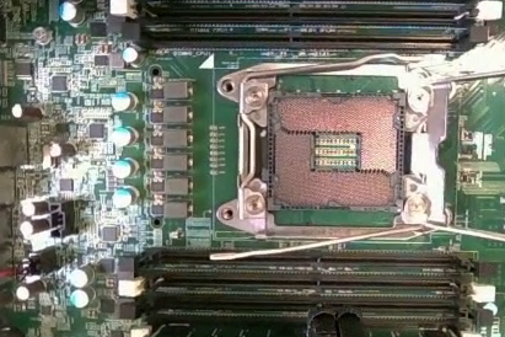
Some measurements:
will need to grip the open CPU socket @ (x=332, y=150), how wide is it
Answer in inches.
3.3 inches
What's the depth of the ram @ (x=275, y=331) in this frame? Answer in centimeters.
21.2 centimeters
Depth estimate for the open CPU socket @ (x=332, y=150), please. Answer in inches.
8.3 inches
